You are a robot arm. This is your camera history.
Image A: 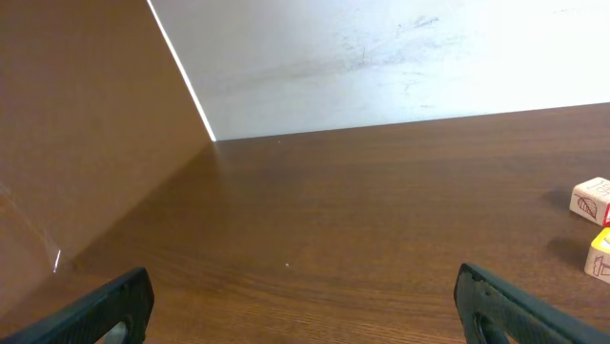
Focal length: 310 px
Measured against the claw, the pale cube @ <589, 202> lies right.
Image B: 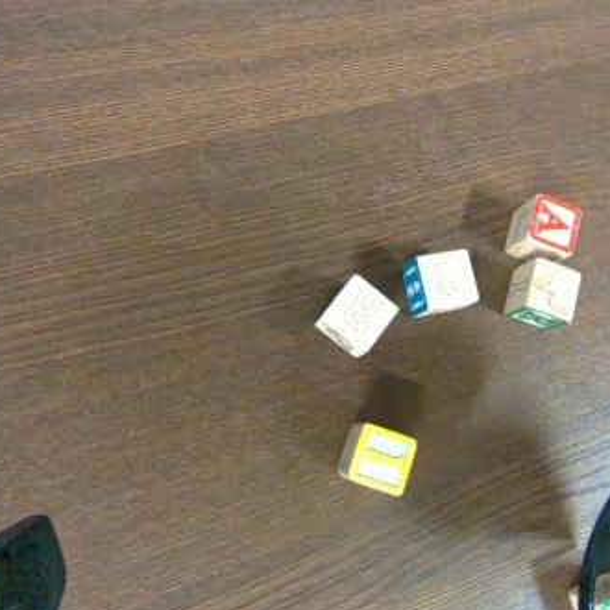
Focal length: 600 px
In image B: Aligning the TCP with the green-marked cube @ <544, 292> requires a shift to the right.
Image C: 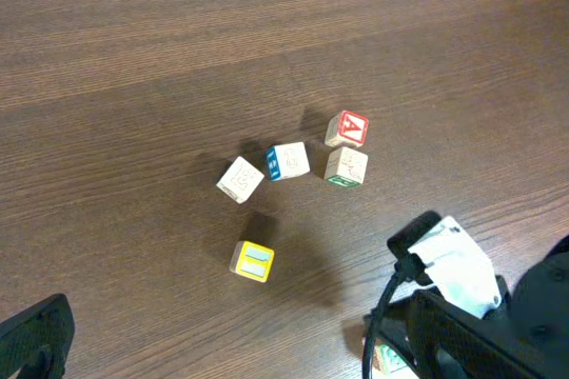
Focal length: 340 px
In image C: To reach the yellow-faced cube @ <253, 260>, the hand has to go right.
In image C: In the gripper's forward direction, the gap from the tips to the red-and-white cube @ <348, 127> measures 27.1 cm.
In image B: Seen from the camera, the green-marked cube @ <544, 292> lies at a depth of 34.3 cm.
